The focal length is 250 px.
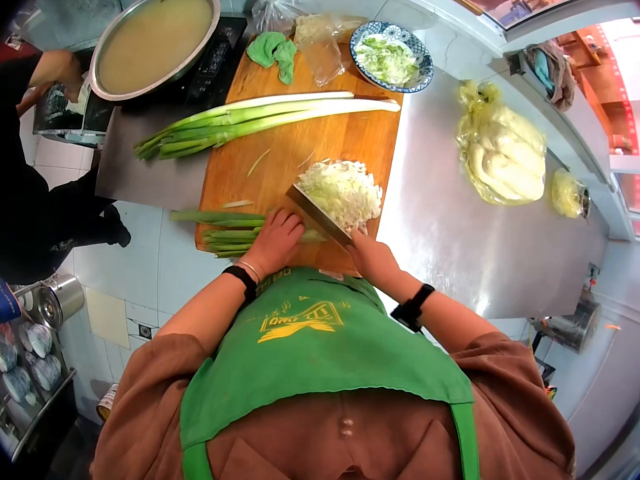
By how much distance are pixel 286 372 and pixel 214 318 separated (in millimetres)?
222

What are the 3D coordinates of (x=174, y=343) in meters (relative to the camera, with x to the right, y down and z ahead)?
(-0.181, 0.127, 0.255)

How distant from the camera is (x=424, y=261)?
2.326 feet

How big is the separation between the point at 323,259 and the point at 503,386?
47.7 centimetres

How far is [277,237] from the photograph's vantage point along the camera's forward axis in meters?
0.505

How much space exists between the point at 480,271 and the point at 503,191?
287mm

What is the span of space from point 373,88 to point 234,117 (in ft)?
1.141

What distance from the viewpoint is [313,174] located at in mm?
560

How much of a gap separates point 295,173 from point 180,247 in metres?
1.039

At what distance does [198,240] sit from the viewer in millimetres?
541

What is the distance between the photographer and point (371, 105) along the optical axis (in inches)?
20.83

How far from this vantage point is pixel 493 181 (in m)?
0.636

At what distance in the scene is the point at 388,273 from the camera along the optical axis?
447 millimetres

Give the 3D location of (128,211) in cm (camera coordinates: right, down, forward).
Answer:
(-112.0, -17.1, 115.3)

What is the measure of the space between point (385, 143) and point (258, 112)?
316 millimetres

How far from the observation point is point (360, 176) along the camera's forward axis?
56.9 centimetres

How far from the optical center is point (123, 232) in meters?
1.140

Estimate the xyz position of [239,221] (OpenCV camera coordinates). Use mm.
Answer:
(-179, -42, 540)
